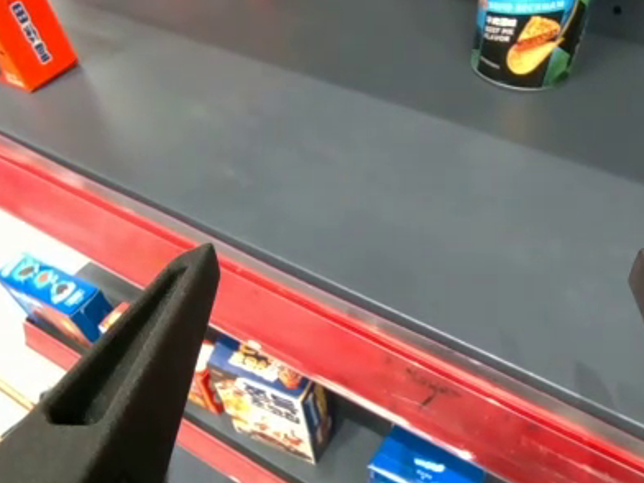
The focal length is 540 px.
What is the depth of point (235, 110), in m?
0.340
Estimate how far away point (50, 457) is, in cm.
6.9
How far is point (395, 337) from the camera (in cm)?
26.0
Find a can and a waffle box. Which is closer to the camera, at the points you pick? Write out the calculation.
Can: pixel (529, 15), depth: about 32.5 cm
Waffle box: pixel (273, 401), depth: about 51.4 cm
Comparison: 32.5 < 51.4
Answer: can
